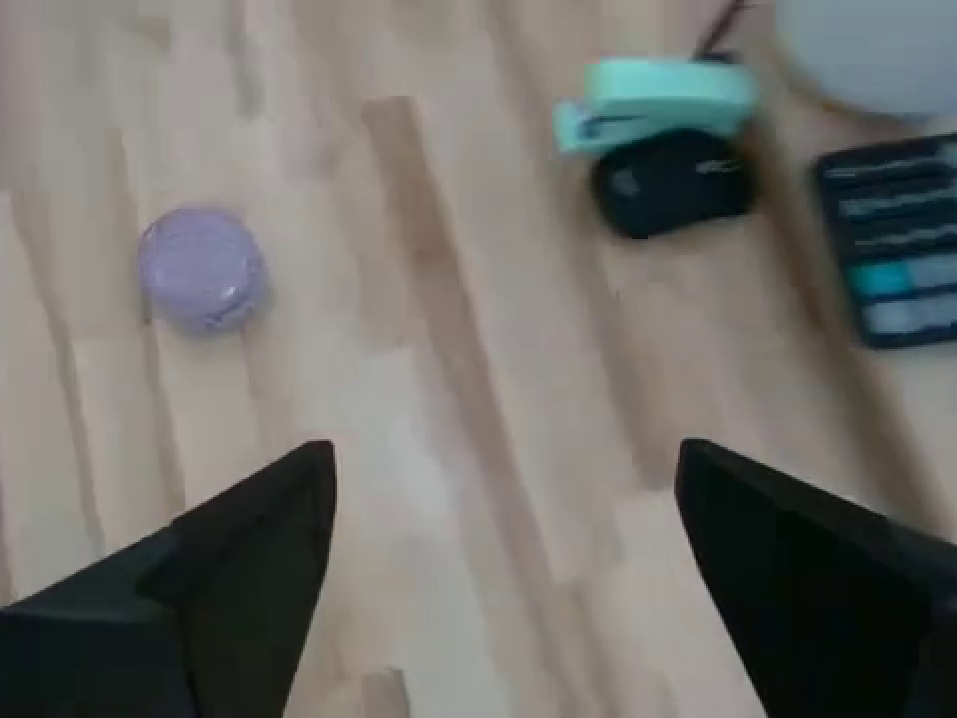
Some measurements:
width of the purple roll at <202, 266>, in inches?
2.4 in
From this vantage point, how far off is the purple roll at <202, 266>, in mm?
334 mm
